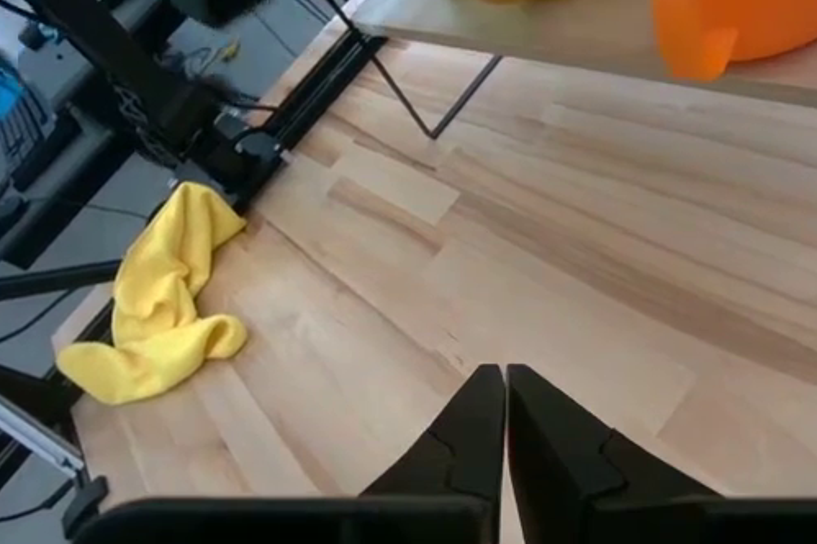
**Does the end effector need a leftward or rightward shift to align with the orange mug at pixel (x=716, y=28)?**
I'd say right.

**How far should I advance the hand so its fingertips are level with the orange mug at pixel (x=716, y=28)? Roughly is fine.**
Approx. 14 cm.

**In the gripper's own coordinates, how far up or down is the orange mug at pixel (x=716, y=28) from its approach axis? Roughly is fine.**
Shift 8 cm up.

